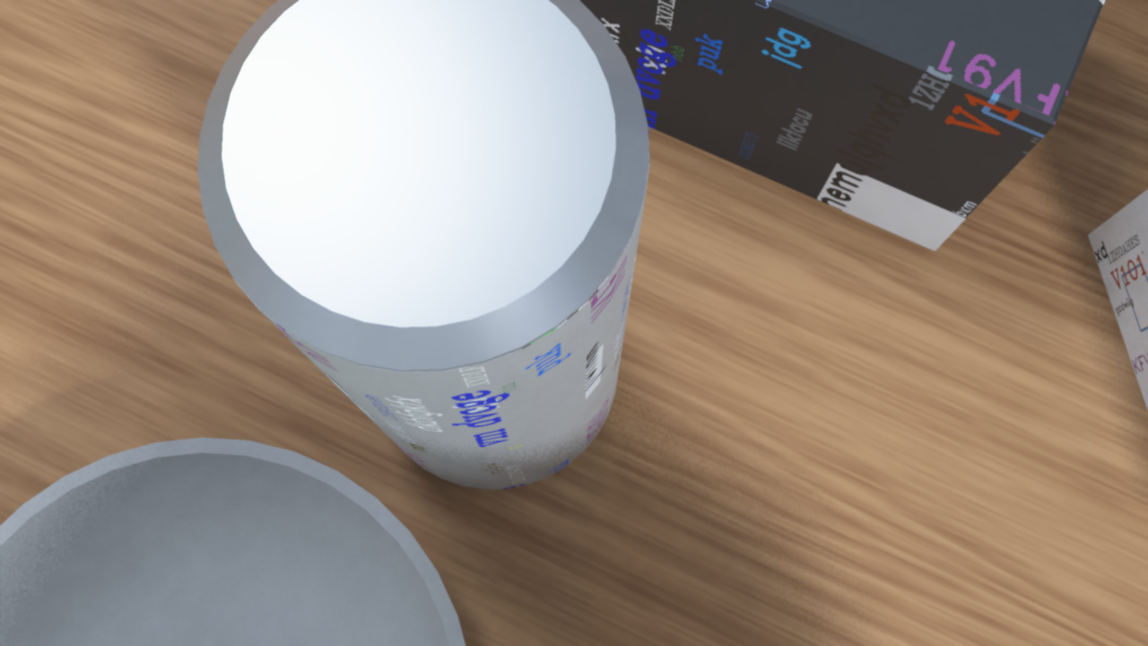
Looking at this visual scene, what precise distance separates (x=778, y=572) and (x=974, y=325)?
7.0 centimetres

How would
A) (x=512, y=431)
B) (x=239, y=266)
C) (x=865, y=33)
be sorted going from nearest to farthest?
1. (x=239, y=266)
2. (x=512, y=431)
3. (x=865, y=33)

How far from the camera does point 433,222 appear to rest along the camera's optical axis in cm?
13.9

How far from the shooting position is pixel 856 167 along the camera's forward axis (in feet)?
0.84

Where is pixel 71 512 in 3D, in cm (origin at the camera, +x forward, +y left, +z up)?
(24.4, 10.0, -3.8)

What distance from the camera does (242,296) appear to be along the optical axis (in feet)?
0.90

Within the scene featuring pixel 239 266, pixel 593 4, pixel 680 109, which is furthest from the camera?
pixel 680 109

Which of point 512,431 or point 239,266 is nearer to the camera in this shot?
point 239,266

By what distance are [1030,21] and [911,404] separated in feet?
0.30

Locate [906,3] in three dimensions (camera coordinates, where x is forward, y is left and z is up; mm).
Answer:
(211, -57, 55)

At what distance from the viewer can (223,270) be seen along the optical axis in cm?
27.7

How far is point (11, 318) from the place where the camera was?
0.28 metres

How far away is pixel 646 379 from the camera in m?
0.27

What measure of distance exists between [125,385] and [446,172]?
0.520 feet

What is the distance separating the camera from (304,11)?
145mm

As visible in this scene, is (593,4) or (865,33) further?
(593,4)

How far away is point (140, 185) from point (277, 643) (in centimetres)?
10.8

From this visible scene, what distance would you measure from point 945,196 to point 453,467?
0.11 metres

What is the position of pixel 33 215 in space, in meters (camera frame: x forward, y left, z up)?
(0.280, 0.123, 0.024)

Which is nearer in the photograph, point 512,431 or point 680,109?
point 512,431

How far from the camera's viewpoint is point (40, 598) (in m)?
0.25

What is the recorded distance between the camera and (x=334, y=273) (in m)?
0.14
